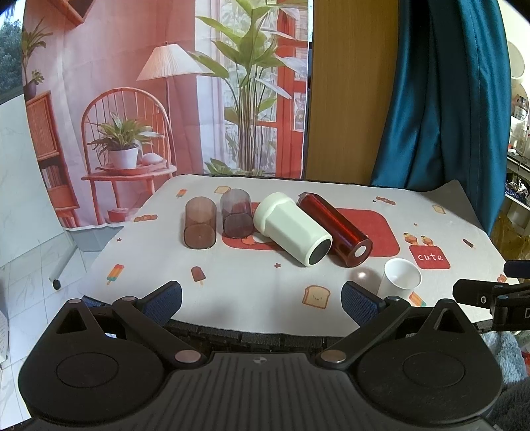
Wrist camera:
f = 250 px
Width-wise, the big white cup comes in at 2.9 in.
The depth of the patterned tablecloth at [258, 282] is 16.0 in.
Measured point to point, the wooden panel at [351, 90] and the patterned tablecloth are 25.4 in apart.
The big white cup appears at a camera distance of 16.6 in.
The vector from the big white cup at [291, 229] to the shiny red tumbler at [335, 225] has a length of 3.8 in.
